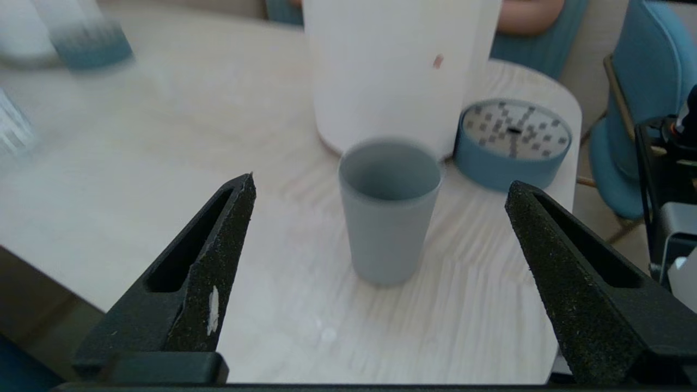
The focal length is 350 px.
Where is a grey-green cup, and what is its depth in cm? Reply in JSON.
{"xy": [388, 209], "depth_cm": 24.7}
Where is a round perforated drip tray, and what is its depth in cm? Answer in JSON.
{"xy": [512, 142], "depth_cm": 40.0}
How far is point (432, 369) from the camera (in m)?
0.27
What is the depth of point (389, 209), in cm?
24.7
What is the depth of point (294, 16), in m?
1.50
